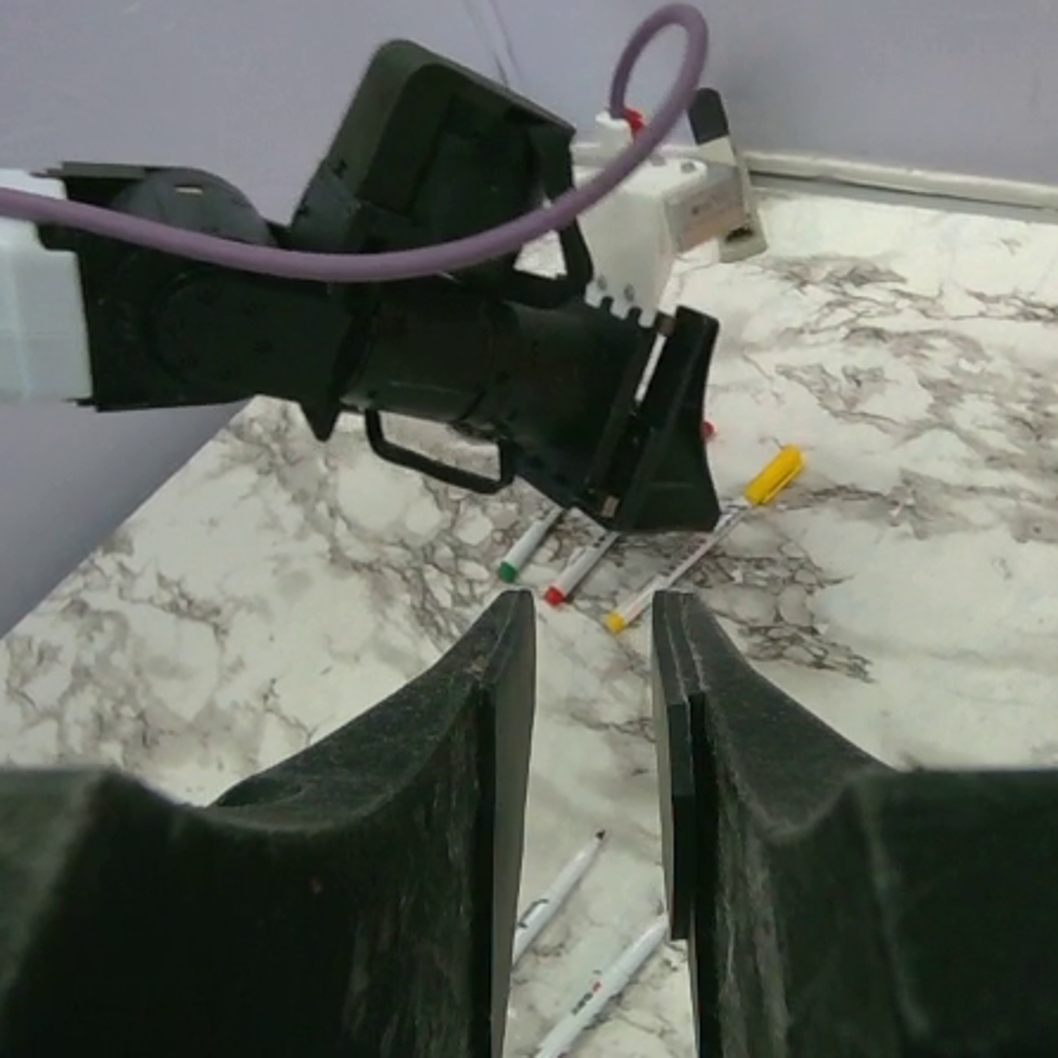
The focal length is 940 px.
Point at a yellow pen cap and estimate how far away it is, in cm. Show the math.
Position in the image: (784, 470)
Edges: (750, 503), (800, 453)
Size in pixels = sqrt((800 - 750)^2 + (503 - 453)^2) = 71 px
Real size: about 3.9 cm
Distance from the camera = focal length * real size / size in pixels = 940 * 3.9 / 71 = 51.6 cm
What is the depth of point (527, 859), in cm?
41.9
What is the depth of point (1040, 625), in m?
0.411
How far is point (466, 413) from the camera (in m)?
0.355
